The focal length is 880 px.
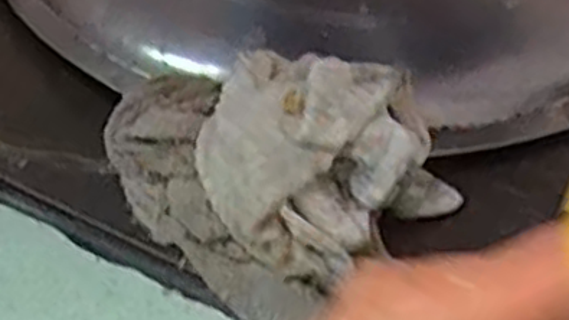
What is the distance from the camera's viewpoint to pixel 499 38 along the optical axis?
0.835 meters

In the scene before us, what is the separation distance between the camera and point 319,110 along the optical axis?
65.3cm

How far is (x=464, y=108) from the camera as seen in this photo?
0.767m

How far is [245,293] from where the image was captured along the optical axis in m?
0.624

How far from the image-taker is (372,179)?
0.657 metres

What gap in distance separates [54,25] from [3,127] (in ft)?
0.395

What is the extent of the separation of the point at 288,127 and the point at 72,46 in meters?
0.254

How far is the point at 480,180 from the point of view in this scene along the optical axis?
73.4cm

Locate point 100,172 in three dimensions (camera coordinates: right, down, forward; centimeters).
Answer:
(-14.9, 1.0, 70.5)

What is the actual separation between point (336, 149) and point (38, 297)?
0.788 ft

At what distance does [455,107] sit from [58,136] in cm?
34.1

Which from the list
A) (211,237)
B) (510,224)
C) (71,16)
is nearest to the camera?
(211,237)

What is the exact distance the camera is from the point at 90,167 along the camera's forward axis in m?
0.710

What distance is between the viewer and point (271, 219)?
0.615m

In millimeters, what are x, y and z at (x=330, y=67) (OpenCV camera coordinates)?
(35, -72, 674)

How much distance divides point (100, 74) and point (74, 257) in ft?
0.598

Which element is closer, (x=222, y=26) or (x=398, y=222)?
(x=398, y=222)

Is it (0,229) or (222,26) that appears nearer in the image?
(0,229)

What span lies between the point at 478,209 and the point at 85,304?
0.318m

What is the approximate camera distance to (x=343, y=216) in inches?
24.92

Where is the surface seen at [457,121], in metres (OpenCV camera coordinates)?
(0.148, -0.033, 0.759)

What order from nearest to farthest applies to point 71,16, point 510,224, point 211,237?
point 211,237 → point 510,224 → point 71,16

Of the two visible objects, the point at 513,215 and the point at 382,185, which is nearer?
the point at 382,185
